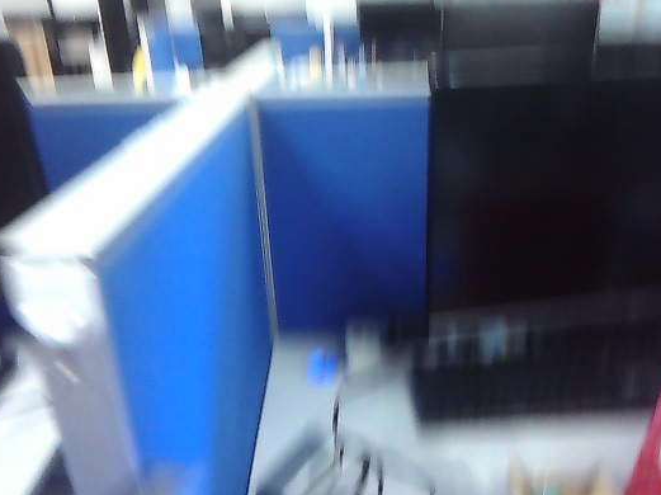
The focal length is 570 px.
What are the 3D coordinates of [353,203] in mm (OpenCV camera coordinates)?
(37, -71, 933)

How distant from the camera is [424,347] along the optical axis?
0.96 m

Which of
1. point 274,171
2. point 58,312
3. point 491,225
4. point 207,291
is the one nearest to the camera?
point 58,312

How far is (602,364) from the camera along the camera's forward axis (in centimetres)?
87.3

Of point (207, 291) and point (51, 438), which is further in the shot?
point (51, 438)

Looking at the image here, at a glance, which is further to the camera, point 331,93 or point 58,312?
point 331,93

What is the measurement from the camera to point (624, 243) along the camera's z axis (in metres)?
0.77

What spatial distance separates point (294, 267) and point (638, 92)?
57.1cm

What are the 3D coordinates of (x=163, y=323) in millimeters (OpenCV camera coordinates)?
(-124, 56, 438)

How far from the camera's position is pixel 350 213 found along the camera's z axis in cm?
94.0

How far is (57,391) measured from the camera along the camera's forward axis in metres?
0.34

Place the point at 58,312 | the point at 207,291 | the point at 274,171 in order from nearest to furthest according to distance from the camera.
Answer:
the point at 58,312, the point at 207,291, the point at 274,171

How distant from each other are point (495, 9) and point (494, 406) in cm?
76.5

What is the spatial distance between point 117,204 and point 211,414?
0.27m

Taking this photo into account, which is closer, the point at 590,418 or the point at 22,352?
the point at 590,418

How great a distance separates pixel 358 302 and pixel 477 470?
13.80 inches

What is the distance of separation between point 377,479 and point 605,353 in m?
0.43

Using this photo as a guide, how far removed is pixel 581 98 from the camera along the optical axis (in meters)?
0.69

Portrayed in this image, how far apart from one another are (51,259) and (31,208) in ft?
1.88

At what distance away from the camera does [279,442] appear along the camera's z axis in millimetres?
822

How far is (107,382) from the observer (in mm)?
346

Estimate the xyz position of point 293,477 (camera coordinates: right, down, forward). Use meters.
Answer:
(-0.045, 0.283, 0.721)

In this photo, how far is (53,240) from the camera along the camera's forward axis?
0.33m
